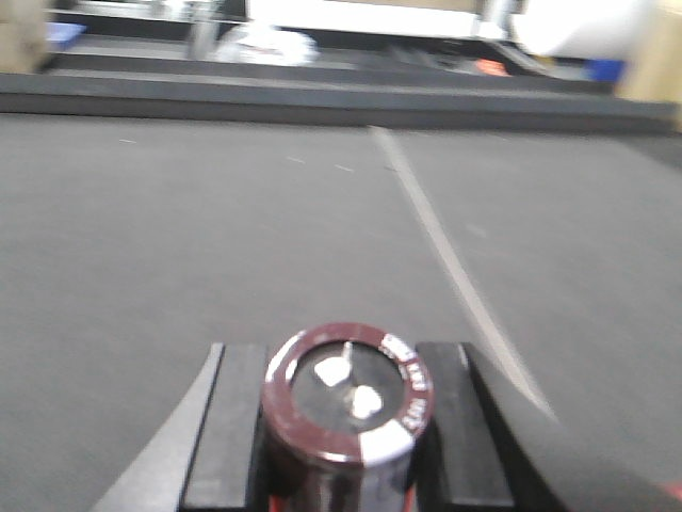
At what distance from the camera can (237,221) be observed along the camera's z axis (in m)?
0.762

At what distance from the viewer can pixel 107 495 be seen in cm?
8.4

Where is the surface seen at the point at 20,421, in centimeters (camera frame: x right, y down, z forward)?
(-27.7, 15.9, 46.3)

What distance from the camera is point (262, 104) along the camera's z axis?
1027 millimetres

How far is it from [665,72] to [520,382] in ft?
3.511

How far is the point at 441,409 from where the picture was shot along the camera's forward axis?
0.313 ft

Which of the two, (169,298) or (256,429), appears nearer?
(256,429)

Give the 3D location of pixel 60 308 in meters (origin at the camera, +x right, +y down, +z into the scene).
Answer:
(-0.304, 0.076, 0.582)

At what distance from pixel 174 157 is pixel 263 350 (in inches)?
33.53

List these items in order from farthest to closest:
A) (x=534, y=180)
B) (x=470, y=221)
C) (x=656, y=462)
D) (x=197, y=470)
(x=534, y=180)
(x=470, y=221)
(x=656, y=462)
(x=197, y=470)

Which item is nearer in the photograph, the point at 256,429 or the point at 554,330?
the point at 256,429

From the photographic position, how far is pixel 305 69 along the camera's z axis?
1228 millimetres

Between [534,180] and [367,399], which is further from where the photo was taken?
[534,180]

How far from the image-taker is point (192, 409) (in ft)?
0.308

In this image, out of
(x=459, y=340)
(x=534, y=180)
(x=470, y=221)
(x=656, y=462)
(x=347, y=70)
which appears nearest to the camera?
(x=656, y=462)

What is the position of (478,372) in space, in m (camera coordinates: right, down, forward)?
(0.028, 0.026, 0.104)

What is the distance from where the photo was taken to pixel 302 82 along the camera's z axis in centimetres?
123.5

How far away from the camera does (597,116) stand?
1.208m

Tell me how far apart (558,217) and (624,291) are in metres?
0.187

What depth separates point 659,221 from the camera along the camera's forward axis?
888 millimetres

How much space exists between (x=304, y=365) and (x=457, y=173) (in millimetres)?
902

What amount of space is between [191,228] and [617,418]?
561mm

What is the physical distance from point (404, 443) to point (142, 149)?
0.913m
